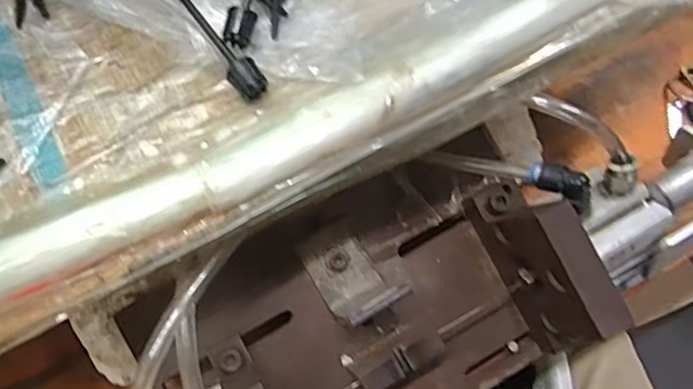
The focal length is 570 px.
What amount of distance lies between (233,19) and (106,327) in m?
0.186

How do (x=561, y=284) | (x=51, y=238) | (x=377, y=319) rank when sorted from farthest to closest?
(x=377, y=319) > (x=561, y=284) > (x=51, y=238)

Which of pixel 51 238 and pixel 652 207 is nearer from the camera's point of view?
pixel 51 238

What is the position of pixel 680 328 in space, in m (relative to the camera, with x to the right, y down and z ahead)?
(0.583, 0.237, 1.055)

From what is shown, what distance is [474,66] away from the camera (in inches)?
10.78

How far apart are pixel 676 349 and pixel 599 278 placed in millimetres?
932

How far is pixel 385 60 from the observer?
26.6 cm

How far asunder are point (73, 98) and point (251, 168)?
0.328 feet

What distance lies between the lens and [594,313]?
0.951ft

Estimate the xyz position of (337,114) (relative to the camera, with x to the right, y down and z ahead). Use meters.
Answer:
(-0.005, -0.035, 0.255)

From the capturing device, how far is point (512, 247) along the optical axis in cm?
32.6

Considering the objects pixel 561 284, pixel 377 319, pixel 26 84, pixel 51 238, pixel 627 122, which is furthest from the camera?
pixel 627 122

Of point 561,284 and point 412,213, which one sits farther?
point 412,213

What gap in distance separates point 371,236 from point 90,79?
175 millimetres

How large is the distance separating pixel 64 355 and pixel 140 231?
0.174 m

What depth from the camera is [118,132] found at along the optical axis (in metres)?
0.262

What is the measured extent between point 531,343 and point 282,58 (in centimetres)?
23.0

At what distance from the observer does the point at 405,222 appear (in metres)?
0.347

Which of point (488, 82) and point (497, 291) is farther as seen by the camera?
point (497, 291)

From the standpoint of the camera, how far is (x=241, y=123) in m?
0.261

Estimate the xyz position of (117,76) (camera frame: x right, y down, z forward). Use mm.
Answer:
(-112, -57, 274)

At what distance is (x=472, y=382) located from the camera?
34.6 centimetres

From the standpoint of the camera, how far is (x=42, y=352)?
34.4 cm
